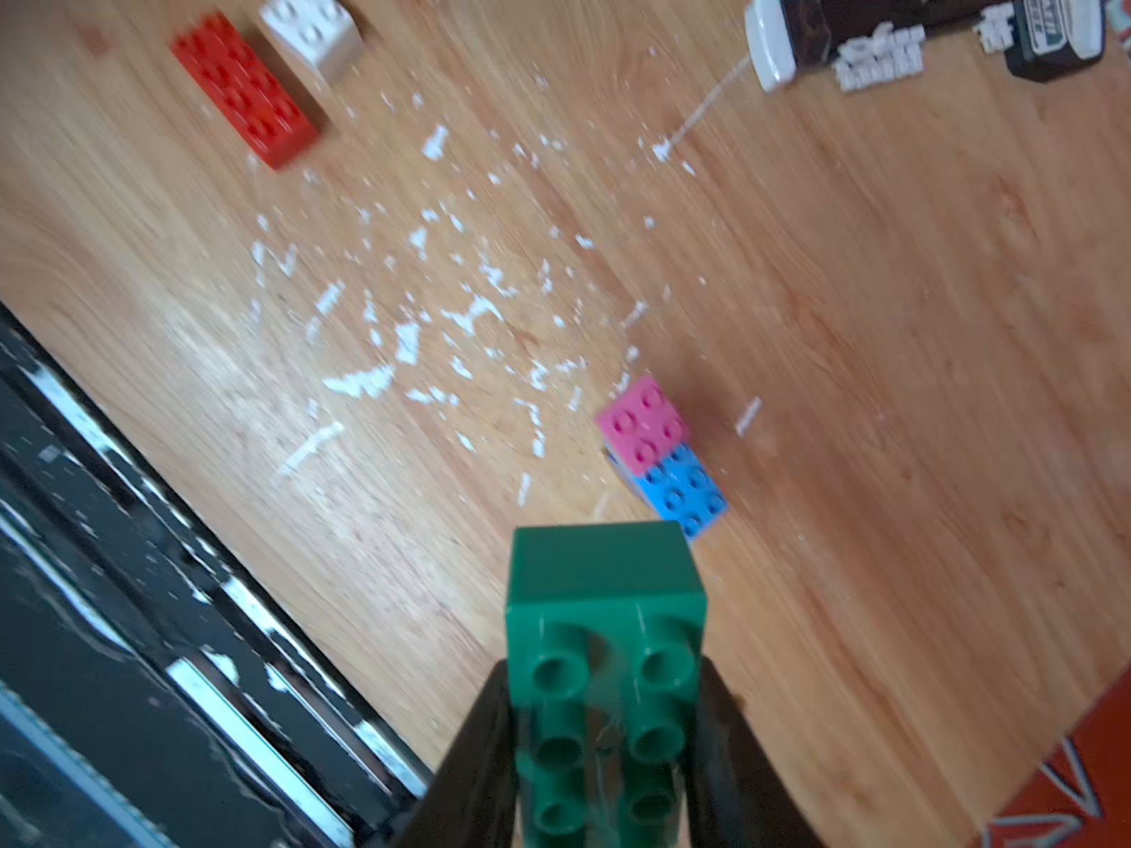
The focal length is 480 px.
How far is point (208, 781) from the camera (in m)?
0.275
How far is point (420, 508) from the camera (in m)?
0.289
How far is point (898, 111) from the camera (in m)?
0.337
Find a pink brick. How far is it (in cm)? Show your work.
Position in the image: (643, 428)
Opposite edges: (618, 397), (665, 455)
Size in the image = sqrt((665 - 618)**2 + (455 - 397)**2) = 75 px
Real size ~ 3.4 cm
Distance from the camera = focal length * real size / size in the image = 480 * 3.4 / 75 = 21.8 cm
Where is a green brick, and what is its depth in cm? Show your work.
Position in the image: (606, 608)
Opposite edges: (510, 684), (697, 684)
Size in the image = 697 - 510 = 187 px
Real size ~ 3.0 cm
Distance from the camera = focal length * real size / size in the image = 480 * 3.0 / 187 = 7.7 cm
